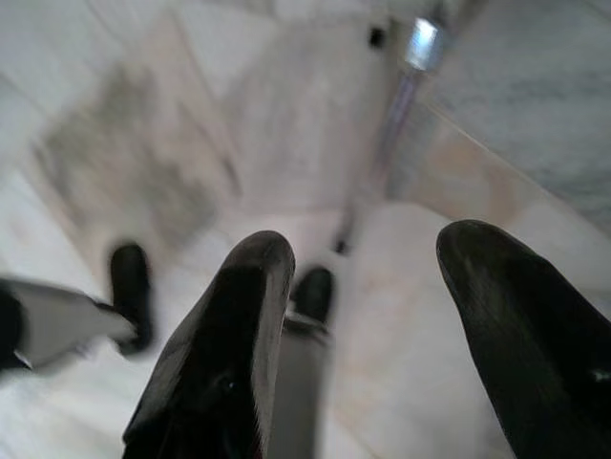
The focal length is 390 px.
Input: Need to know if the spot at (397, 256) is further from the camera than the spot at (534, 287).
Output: Yep
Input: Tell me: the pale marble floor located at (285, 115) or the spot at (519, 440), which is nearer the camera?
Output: spot at (519, 440)
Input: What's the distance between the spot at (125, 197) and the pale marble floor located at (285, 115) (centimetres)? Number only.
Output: 30.5
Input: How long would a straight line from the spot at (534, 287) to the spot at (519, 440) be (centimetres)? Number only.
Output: 2.7
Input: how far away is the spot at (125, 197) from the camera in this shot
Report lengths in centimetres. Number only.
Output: 65.3
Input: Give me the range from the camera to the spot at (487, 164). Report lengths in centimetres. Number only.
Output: 63.6
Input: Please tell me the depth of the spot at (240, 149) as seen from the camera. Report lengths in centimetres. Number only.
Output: 64.6
